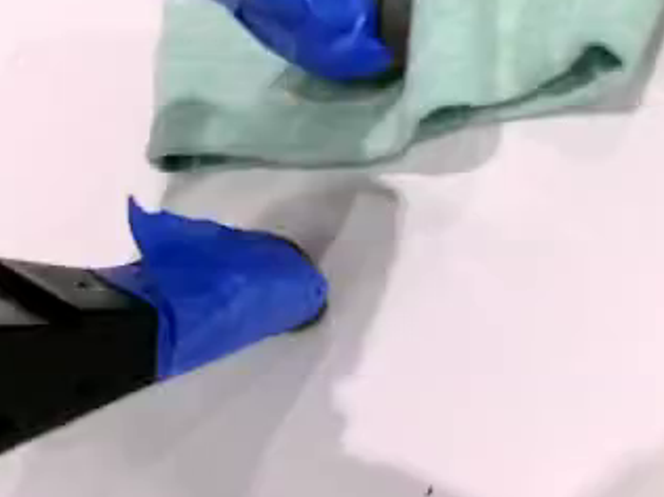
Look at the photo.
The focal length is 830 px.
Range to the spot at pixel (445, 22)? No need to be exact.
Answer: 13 cm
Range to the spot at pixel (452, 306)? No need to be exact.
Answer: 13 cm
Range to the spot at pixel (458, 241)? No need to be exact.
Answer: 13 cm
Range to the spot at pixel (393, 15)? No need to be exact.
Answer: 14 cm
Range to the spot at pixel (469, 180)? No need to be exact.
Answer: 14 cm
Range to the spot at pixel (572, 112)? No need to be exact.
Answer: 13 cm
